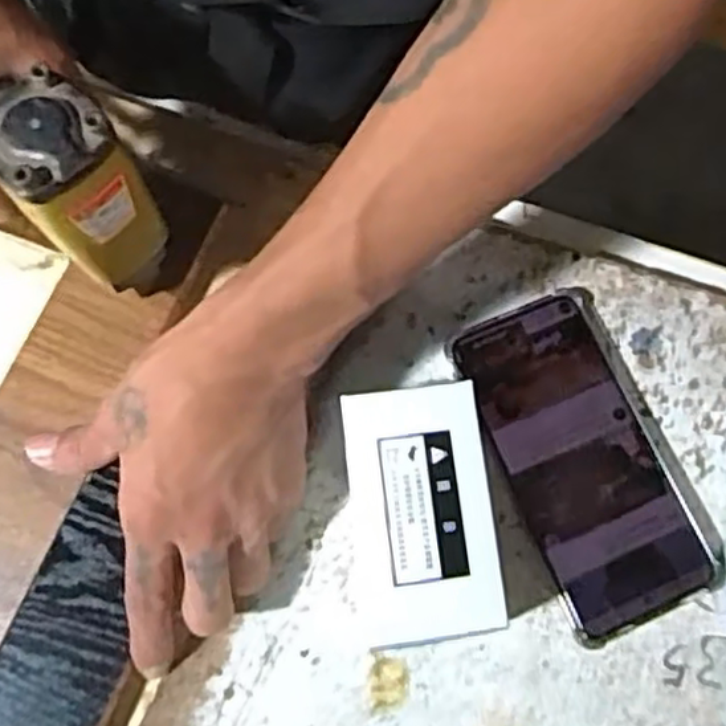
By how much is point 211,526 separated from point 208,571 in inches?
0.86

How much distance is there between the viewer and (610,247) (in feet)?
1.607

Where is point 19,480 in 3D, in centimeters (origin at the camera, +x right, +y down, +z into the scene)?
(-16.1, 5.4, 43.7)

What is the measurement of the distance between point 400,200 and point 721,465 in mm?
233

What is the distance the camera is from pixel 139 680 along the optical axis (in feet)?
1.389

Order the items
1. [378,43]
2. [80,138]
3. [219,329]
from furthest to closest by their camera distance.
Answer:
[378,43]
[219,329]
[80,138]

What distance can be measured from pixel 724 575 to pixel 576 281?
0.166 meters

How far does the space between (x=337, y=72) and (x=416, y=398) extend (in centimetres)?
16.1

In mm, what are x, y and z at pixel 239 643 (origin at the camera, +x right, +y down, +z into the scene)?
(-56, 129, 426)

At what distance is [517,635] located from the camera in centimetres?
42.3

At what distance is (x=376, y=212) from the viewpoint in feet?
1.073

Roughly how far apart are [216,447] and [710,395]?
10.01 inches

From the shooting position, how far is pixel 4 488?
1.431 feet

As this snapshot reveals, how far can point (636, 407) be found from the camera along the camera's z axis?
444 mm

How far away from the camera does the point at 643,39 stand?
10.41 inches

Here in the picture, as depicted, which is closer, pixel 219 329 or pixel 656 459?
pixel 219 329

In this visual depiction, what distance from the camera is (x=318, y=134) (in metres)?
0.450

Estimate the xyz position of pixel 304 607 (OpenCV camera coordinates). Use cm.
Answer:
(-2.6, 11.5, 43.1)

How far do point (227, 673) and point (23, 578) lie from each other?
10.3cm

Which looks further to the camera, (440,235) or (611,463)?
(611,463)

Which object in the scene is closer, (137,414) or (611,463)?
(137,414)

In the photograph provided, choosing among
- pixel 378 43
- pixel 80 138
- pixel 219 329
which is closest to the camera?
pixel 80 138

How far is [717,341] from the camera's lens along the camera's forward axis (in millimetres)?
455
